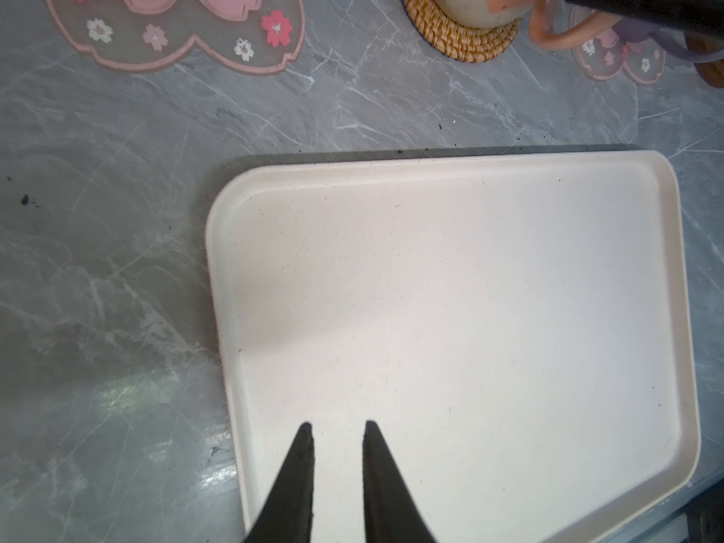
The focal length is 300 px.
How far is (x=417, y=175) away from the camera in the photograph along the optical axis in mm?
195

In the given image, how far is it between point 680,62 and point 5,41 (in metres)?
0.51

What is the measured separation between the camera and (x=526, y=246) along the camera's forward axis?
23.4cm

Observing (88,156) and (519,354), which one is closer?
(88,156)

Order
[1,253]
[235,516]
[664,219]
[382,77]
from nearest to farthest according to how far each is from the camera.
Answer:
1. [1,253]
2. [235,516]
3. [382,77]
4. [664,219]

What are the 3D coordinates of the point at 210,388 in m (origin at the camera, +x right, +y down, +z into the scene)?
(-0.079, 0.056, 0.153)

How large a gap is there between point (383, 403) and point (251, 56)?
200mm

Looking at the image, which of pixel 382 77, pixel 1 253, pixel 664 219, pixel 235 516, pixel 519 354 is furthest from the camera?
pixel 664 219

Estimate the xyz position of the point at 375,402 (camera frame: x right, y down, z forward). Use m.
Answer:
(0.007, 0.074, 0.187)

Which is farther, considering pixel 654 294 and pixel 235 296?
pixel 654 294

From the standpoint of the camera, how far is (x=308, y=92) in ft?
0.56

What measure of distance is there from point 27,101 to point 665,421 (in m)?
0.49

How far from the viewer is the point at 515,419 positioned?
0.751 ft

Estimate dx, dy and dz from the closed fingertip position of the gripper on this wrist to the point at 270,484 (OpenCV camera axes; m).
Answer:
(-0.041, 0.058, 0.068)

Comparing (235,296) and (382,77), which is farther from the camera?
(382,77)

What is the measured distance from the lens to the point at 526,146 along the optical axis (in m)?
0.24

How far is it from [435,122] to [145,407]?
8.96 inches

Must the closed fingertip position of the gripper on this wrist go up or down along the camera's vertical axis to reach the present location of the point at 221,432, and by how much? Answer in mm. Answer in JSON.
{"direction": "down", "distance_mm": 29}

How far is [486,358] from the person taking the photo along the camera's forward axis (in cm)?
21.9

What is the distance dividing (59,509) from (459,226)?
9.96 inches

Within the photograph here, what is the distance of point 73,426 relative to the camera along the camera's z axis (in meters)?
0.13

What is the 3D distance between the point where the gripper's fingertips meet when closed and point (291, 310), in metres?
0.08

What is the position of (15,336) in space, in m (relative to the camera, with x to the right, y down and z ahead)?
(-0.152, 0.027, 0.122)

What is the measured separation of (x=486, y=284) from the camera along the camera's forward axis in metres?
0.22

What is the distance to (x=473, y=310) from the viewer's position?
8.45 inches

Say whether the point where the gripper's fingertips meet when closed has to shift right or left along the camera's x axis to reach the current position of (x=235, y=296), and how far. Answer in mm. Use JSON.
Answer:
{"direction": "left", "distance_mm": 58}

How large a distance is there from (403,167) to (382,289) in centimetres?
7.0
